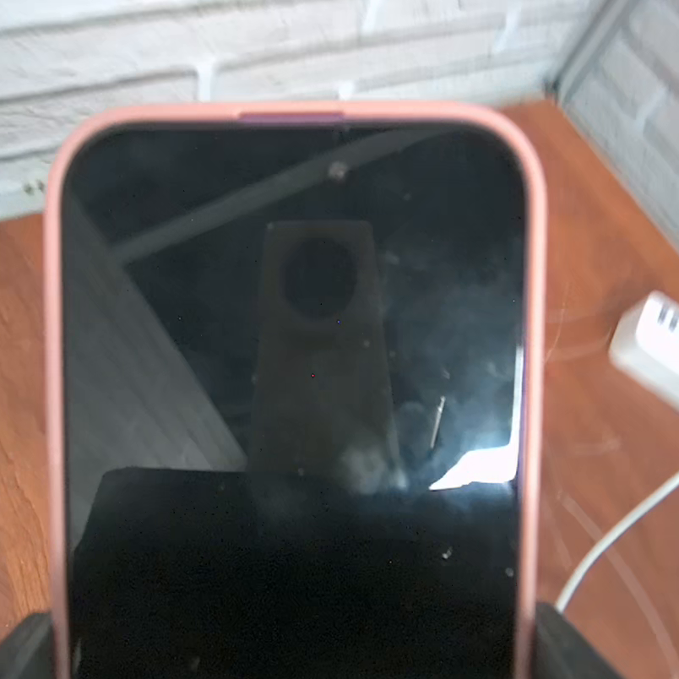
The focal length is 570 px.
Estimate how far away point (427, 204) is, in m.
0.082
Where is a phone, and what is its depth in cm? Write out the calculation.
Location: (386, 578)
Endpoints: (51, 448), (538, 448)
Apparent size = 538 − 51 = 487 px
Real size ≈ 6.9 cm
Depth = focal length × real size / apparent size = 570 × 6.9 / 487 = 8.1 cm
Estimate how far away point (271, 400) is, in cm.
8.2
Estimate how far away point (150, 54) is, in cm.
39.0
